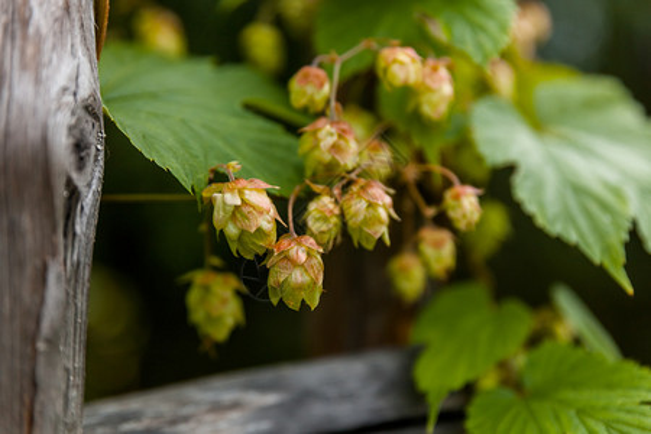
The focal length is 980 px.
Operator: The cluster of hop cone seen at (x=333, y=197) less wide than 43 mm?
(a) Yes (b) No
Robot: b
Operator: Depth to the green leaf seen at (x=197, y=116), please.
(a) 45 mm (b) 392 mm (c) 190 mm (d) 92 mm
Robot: b
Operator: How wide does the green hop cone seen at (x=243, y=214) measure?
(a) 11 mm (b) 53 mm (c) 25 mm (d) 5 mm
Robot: c
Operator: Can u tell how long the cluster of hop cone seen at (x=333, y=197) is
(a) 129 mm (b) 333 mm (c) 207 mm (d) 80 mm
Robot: a
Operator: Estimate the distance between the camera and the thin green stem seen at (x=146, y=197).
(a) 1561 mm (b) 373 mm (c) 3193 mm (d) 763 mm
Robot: b
